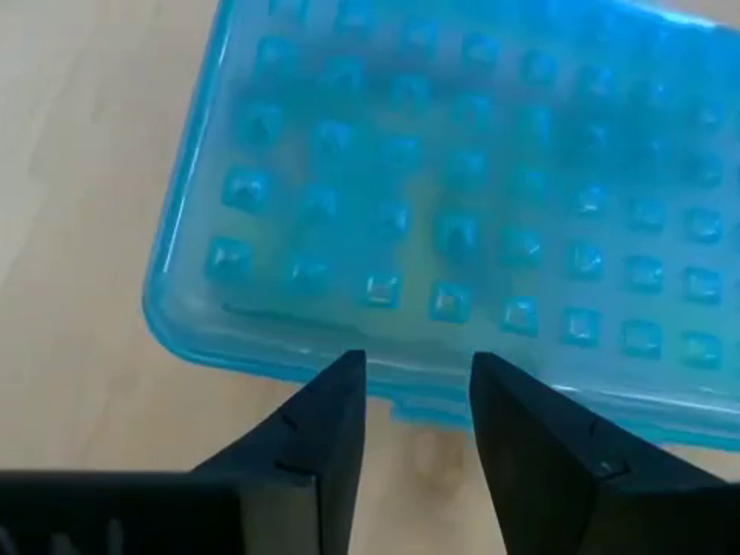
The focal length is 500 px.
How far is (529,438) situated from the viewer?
7.4cm

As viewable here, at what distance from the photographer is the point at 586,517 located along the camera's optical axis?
0.059 m

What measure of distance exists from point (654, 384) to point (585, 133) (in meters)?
0.077

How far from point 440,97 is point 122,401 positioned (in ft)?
0.454

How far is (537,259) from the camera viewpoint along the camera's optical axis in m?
0.142

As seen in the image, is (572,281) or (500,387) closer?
(500,387)

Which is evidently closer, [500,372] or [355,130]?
[500,372]

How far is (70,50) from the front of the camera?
17.8 centimetres

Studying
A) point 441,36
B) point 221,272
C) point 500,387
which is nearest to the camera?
point 500,387

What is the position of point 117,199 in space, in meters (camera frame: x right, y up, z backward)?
(-0.087, 0.027, -0.172)

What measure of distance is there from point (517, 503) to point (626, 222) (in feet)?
0.337

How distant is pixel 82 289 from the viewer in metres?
0.165

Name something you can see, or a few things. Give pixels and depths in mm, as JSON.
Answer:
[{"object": "blue case", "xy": [521, 216], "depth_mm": 144}]

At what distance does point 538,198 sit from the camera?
0.146 metres

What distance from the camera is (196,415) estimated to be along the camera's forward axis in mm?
165

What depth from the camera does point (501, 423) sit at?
8.5 cm

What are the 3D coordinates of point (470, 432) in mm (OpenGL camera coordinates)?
(37, -56, -180)
